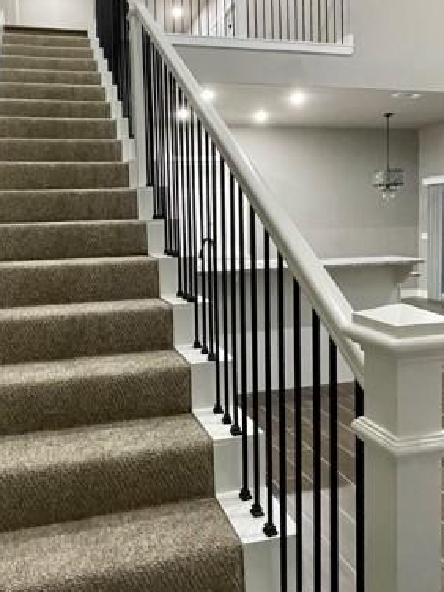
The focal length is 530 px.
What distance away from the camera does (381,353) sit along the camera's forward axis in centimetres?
98

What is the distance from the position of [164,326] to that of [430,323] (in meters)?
1.28

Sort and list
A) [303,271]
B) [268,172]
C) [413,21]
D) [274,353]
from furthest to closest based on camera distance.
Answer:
[268,172], [413,21], [274,353], [303,271]

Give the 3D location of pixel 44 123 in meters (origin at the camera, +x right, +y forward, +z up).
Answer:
(-1.10, 3.08, 1.07)

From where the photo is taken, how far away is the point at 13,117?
3.17 meters

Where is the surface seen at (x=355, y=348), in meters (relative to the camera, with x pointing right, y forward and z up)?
(0.26, 1.11, -0.10)

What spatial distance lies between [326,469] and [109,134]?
235 centimetres

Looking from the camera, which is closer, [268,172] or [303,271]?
[303,271]

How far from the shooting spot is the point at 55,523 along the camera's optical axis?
5.18ft

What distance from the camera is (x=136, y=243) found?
2.49 meters

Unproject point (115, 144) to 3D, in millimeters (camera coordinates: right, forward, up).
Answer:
(-640, 3035, 915)

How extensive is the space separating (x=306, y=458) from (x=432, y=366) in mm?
2330

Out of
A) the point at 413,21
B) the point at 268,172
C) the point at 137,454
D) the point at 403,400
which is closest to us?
the point at 403,400

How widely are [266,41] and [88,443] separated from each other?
16.9 feet

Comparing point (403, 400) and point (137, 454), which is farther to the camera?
point (137, 454)

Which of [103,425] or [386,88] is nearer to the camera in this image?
[103,425]

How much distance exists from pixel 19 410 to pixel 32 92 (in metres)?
2.67

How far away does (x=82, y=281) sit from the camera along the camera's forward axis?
221cm

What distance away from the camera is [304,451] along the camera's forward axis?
3.21m

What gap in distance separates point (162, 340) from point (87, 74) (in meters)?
2.81

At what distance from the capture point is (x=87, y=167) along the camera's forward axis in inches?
110

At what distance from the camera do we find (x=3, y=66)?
3947 millimetres

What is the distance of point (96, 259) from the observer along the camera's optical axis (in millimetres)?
2395
